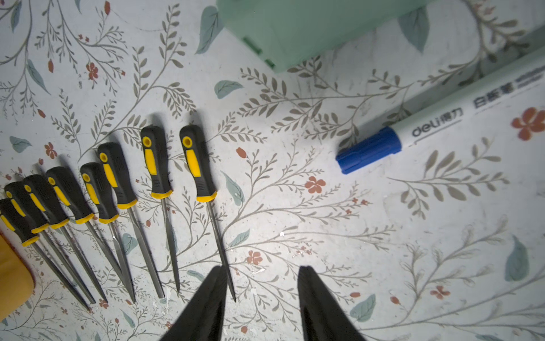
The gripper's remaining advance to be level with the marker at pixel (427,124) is 1.9 in.
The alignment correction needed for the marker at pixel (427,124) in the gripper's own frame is 3.7 in to the right and 2.3 in up.
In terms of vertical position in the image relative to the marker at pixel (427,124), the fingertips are further down.
